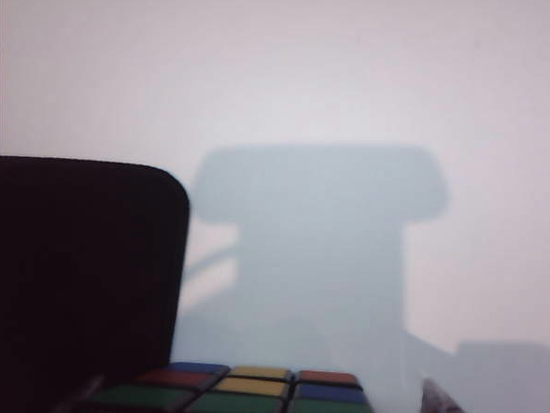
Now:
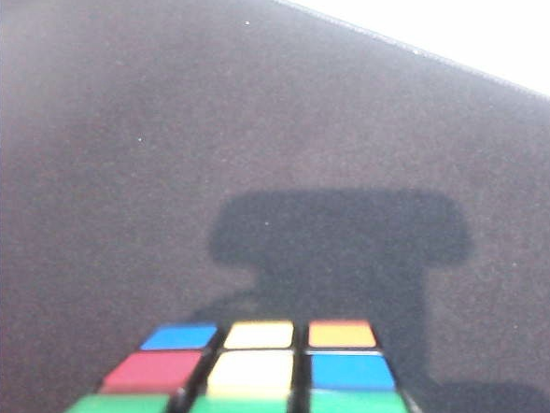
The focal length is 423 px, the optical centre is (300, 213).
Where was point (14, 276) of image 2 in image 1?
out of view
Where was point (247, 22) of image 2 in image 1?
out of view
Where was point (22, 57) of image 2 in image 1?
out of view
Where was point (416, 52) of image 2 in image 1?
out of view
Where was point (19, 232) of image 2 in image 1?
out of view
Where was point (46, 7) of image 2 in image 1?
out of view
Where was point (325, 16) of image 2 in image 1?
out of view
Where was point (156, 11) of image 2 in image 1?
out of view
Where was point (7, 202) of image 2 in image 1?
out of view
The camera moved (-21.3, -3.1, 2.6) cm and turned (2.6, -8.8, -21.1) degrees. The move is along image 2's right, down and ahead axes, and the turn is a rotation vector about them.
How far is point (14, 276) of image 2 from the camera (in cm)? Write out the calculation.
In image 1: out of view, so can't triangulate
Estimated depth ≈ 14.8 cm
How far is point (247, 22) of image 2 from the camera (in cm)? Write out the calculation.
In image 1: out of view, so can't triangulate
Estimated depth ≈ 16.4 cm
